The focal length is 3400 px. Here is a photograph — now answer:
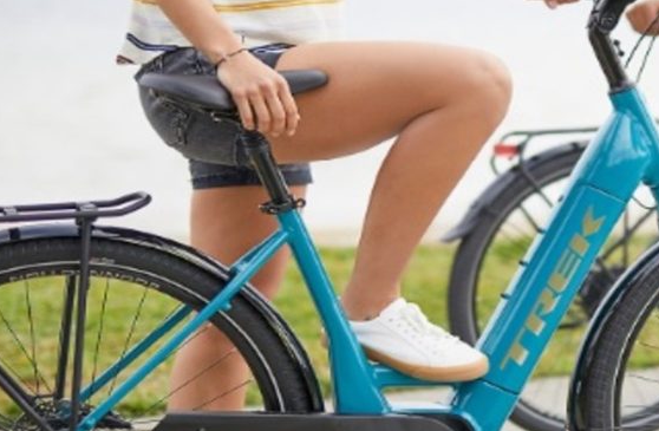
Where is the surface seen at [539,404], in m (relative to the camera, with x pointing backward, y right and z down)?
(-8.74, 0.54, 0.49)

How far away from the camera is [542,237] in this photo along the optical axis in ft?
19.3

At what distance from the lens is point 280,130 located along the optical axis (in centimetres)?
527

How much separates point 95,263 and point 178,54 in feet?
1.54

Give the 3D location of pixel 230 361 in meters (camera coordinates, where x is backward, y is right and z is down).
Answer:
(-5.94, -0.17, 0.26)

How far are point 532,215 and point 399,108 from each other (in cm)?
272

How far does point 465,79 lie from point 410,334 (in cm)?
46

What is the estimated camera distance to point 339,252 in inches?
478

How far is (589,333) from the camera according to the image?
5.98 meters

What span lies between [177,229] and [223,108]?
851 cm

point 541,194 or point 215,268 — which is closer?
point 215,268

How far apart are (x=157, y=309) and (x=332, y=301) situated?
4.59 metres

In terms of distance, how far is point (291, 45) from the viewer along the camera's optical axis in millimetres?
5616

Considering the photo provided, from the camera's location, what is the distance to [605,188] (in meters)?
5.88

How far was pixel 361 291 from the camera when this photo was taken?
566cm

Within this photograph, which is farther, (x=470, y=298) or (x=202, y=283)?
(x=470, y=298)

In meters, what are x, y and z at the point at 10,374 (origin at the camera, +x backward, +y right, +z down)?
(-5.28, -0.50, 0.25)

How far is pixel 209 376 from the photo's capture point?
596 cm

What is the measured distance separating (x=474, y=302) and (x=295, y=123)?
106 inches

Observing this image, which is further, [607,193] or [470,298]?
[470,298]

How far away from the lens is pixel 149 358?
17.4 feet
